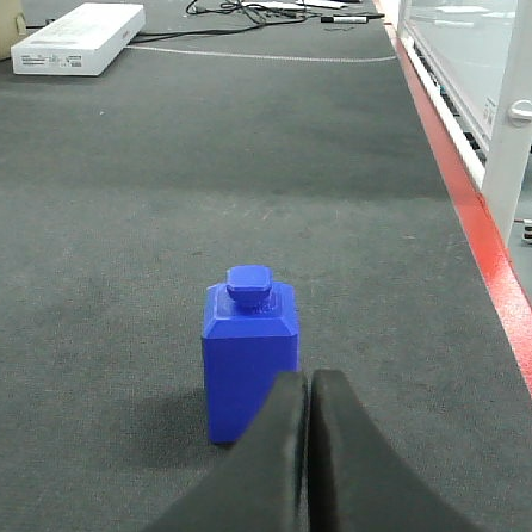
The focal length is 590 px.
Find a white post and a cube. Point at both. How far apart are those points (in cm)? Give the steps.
White post: pixel (520, 113), depth ≈ 56.3 cm
Cube: pixel (249, 359), depth ≈ 28.1 cm
Gap across the image ≈ 29.7 cm
Depth gap = 56.3 − 28.1 = 28.2 cm
Straight-line distance = √(gap across the image² + depth gap²) = √(29.7² + 28.2²) = 41.0 cm
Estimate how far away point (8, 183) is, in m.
0.603
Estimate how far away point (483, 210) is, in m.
0.587
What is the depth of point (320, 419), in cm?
10.0
